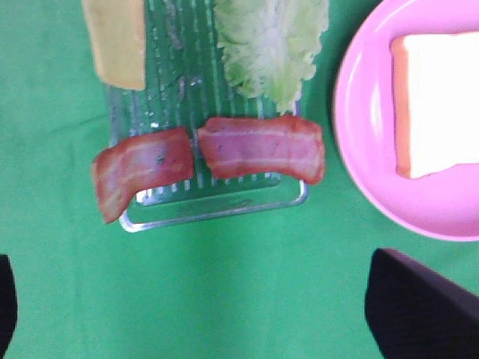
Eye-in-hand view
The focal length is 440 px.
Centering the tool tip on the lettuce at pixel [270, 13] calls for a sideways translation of 62 millimeters to the right.
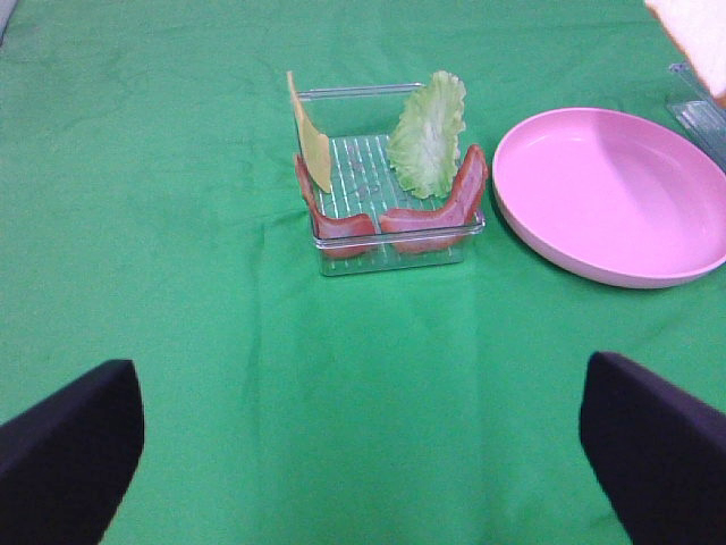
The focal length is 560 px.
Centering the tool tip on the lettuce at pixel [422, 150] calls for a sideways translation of 60 millimeters to the right.
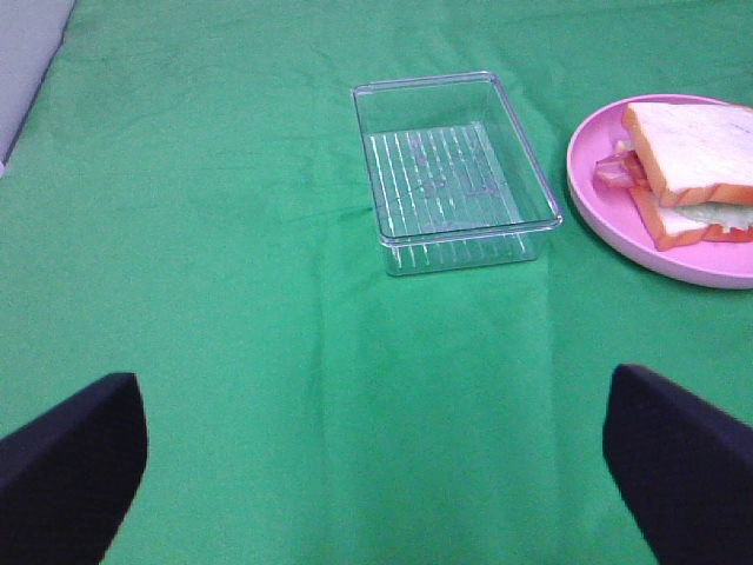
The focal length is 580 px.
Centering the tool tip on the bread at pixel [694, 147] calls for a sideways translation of 253 millimeters to the right.
